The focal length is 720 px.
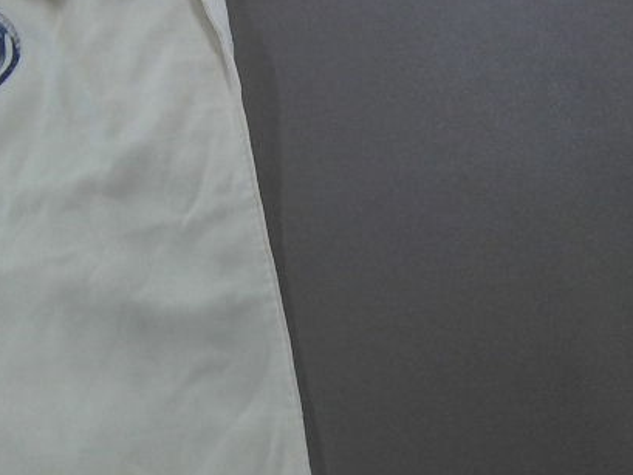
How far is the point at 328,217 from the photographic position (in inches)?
10.83

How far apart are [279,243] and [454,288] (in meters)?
0.069

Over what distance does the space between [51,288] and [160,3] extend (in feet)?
0.436

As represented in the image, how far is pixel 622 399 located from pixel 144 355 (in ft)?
0.558

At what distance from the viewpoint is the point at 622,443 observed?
228 mm

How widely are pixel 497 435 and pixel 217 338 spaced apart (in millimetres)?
106

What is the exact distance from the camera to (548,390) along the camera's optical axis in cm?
23.8

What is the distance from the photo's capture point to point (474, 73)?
28.2 cm

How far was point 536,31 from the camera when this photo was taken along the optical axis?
283 mm

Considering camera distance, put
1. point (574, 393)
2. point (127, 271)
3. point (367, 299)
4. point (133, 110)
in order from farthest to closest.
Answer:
1. point (133, 110)
2. point (127, 271)
3. point (367, 299)
4. point (574, 393)

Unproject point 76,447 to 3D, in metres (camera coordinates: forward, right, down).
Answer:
(0.263, -0.084, 0.074)

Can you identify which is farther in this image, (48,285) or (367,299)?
(48,285)

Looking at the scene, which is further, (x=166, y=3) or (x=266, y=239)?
(x=166, y=3)

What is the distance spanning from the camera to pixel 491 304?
252 millimetres

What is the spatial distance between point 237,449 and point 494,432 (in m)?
0.088

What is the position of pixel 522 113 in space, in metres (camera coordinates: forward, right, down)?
(0.273, 0.080, -0.048)

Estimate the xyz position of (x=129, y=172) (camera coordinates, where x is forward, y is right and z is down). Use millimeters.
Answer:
(298, -75, -26)

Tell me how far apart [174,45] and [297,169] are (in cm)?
8.3

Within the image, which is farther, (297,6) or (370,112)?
(297,6)

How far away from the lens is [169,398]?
0.864 ft

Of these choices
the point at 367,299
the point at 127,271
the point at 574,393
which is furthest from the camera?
the point at 127,271

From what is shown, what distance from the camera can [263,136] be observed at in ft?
0.958

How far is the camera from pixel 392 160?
0.278 metres
